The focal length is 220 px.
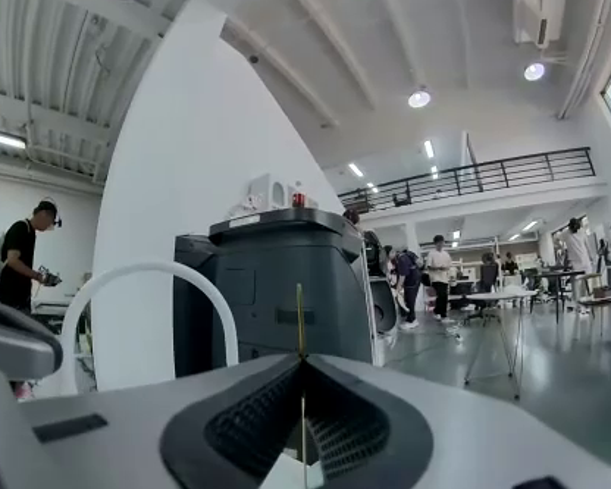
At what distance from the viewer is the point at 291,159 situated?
278.2cm

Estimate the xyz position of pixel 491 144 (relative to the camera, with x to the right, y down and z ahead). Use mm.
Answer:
(4282, -2338, 3997)

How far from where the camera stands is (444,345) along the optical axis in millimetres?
2171

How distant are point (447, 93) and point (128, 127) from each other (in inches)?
243.62

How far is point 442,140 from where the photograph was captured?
182.78 inches

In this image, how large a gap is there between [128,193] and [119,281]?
26.7cm

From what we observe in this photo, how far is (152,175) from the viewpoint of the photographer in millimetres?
632

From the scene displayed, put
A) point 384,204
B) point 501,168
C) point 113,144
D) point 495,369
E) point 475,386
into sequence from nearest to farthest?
1. point 113,144
2. point 475,386
3. point 495,369
4. point 501,168
5. point 384,204

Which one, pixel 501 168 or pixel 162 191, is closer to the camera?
pixel 162 191

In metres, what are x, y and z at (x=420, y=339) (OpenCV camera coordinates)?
(1.477, 1.218, 2.512)

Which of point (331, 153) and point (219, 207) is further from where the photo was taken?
point (331, 153)

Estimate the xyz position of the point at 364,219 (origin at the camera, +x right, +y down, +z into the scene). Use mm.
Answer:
(1591, -674, 5807)

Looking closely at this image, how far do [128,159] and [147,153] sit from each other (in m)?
0.071

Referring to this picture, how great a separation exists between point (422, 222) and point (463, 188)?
49.83 inches

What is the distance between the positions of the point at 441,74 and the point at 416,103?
98.3cm

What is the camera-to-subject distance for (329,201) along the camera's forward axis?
3.518m

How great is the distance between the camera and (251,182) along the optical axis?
211.0 cm

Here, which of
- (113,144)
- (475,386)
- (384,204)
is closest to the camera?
(113,144)

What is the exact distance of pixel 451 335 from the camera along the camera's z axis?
2.482 m

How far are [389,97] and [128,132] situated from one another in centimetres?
597.1

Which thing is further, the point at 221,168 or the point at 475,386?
the point at 221,168

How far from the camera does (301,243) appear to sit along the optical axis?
0.672 metres

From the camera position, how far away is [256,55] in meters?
3.842
